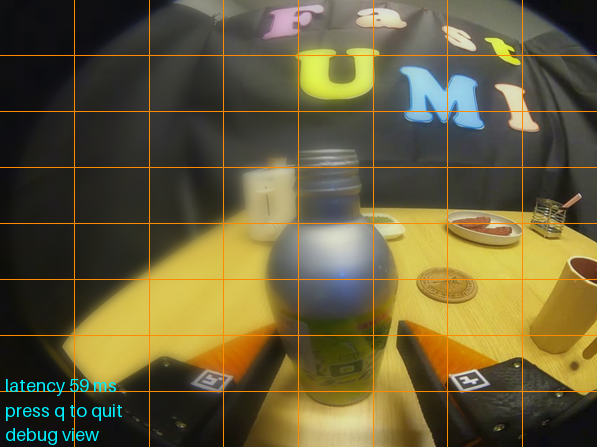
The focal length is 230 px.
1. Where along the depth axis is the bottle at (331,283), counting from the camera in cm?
7.7
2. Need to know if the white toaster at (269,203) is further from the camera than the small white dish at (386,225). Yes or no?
No.
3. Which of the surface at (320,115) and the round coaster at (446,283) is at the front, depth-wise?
round coaster at (446,283)
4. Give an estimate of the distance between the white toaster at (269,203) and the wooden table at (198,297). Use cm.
21.3
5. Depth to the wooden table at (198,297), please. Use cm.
27.9
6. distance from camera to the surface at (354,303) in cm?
7.7
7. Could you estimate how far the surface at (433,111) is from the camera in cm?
60.3
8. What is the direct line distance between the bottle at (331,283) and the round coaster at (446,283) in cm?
23.8
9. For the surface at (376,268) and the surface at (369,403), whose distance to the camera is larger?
surface at (369,403)
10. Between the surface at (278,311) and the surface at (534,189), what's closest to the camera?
surface at (278,311)
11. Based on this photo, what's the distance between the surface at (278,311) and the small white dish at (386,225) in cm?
42.1
